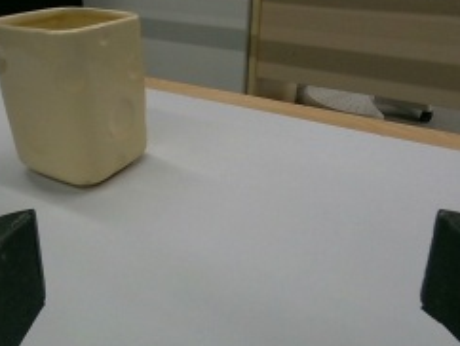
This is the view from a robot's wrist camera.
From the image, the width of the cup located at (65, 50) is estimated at 0.096m.
